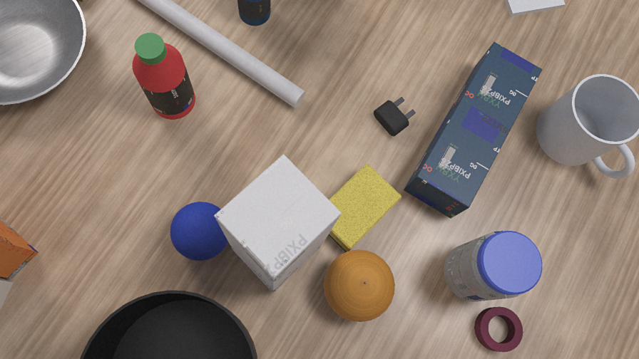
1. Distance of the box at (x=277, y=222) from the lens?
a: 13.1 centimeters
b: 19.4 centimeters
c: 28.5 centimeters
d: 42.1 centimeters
d
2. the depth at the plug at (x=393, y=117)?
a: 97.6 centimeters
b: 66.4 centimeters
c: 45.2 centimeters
b
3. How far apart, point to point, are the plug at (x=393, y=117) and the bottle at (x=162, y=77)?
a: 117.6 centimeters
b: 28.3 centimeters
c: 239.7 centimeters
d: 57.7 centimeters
b
